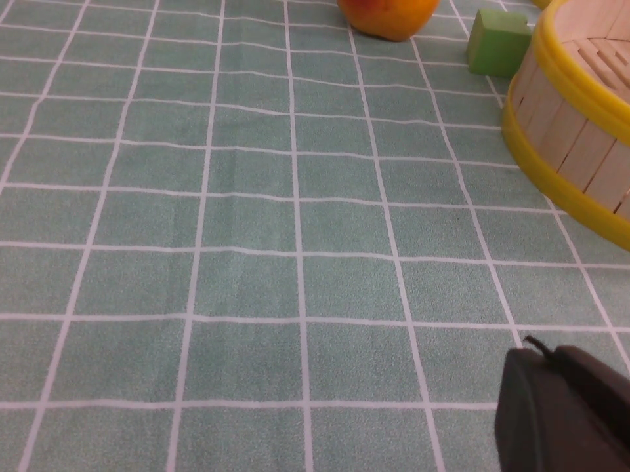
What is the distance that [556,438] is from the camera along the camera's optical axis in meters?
0.086

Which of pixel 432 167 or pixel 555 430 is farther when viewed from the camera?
pixel 432 167

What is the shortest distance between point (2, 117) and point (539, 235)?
303 mm

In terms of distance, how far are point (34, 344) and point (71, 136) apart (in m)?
0.138

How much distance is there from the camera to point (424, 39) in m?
0.477

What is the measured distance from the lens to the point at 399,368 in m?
0.250

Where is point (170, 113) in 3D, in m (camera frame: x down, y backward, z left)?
(-0.074, -0.358, 0.087)

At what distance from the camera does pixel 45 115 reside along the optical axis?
0.338 metres

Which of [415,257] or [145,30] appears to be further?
[145,30]

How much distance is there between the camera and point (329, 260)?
0.289 meters

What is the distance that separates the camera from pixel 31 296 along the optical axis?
9.85 inches

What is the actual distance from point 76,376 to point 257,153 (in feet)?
0.541

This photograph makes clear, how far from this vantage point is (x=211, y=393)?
23.0 cm

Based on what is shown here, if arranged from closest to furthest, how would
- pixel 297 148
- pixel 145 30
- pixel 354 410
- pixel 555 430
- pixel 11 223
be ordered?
pixel 555 430
pixel 354 410
pixel 11 223
pixel 297 148
pixel 145 30

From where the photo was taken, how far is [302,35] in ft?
1.485

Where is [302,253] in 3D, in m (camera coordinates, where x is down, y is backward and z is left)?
(0.009, -0.290, 0.006)

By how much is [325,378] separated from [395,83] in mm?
251

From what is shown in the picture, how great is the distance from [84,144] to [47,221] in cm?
6.2

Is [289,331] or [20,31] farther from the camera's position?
[20,31]

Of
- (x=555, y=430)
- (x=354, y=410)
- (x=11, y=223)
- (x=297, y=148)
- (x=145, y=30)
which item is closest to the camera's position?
(x=555, y=430)

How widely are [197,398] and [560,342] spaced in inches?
6.50

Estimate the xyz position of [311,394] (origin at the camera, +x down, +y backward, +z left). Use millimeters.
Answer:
(63, -235, 1)

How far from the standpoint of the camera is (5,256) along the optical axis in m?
0.264
